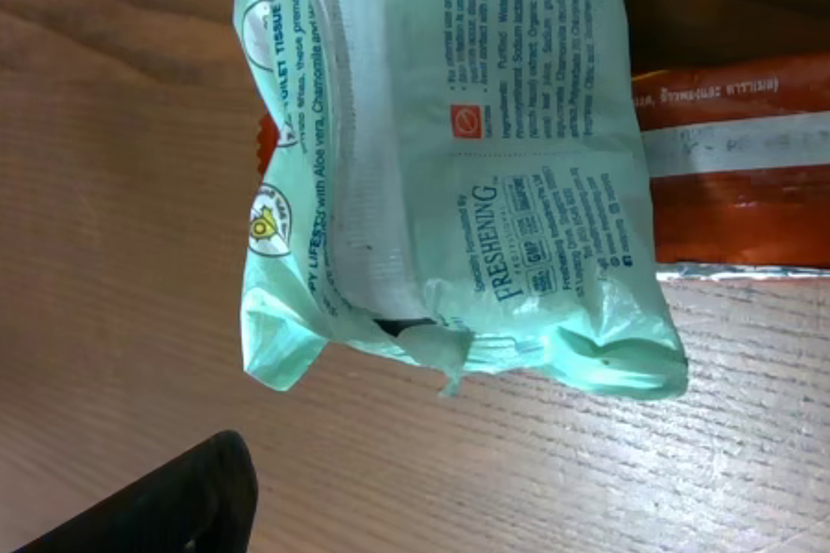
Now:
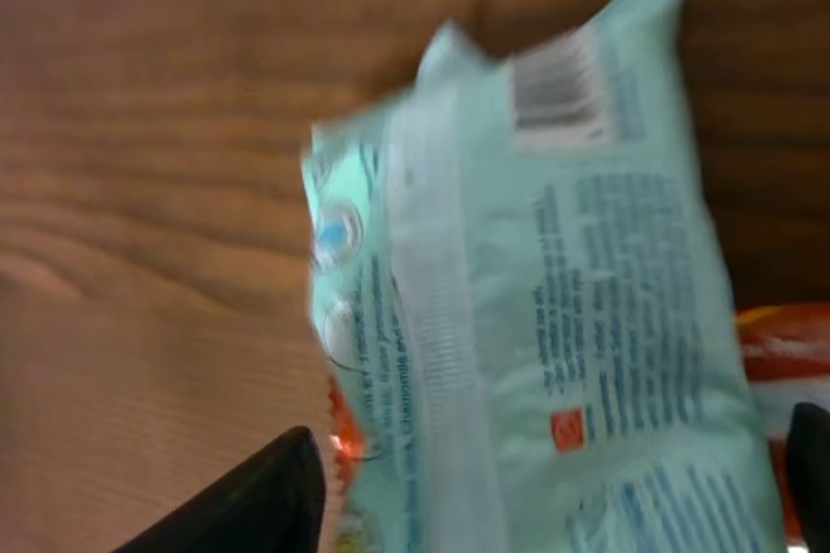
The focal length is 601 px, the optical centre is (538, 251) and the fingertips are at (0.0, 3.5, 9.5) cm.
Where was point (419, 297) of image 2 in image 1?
out of view
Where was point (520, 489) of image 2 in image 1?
[417, 162]
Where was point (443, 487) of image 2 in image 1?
[348, 158]
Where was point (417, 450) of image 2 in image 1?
[327, 126]
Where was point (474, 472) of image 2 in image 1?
[377, 146]
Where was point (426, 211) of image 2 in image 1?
out of view
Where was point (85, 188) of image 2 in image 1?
out of view
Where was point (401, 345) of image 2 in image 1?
[315, 35]
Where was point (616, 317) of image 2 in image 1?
[519, 31]
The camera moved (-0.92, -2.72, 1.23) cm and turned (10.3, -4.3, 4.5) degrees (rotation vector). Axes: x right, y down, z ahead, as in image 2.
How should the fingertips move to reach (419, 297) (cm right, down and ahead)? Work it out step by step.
Same point in image 1: out of view, so can't triangulate
Estimated depth: about 8.7 cm
Right of the camera = (x - centre x) * depth / focal length = (419 - 538) * 8.7 / 601 = -1.7 cm
Down from the camera = (y - centre y) * depth / focal length = (297 - 251) * 8.7 / 601 = 0.7 cm
Offset = (right, down, depth) - fingertips = (-1.7, 0.7, 8.7) - (0.0, 3.5, 9.5) = (-1.7, -2.8, -0.8) cm
Between the fingers? no
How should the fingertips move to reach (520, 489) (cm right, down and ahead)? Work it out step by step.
Same point in image 1: (417, 162)
Lens distortion: small
With the camera's turn undone = (417, 162) rotated by (-10.3, 4.3, -4.5) degrees = (462, 279)
Parallax in y = 279 - 489 = -210 px
Pixels from centre = 279 - 251 = 28 px
Depth = (focal length * move down - pixels from centre * move ahead) / parallax = (601 * (-2.72) - 28 * 1.23) / (-210) = (-1634.72 - 34.44) / (-210) = -1669.16 / (-210) = 7.9 cm
Right of the camera = (x - centre x) * depth / focal length = (520 - 538) * 7.9 / 601 = -0.2 cm
Down from the camera = (y - centre y) * depth / focal length = (489 - 251) * 7.9 / 601 = 3.1 cm
Offset = (right, down, depth) - fingertips = (-0.2, 3.1, 7.9) - (0.0, 3.5, 9.5) = (-0.2, -0.4, -1.6) cm
Between the fingers? yes
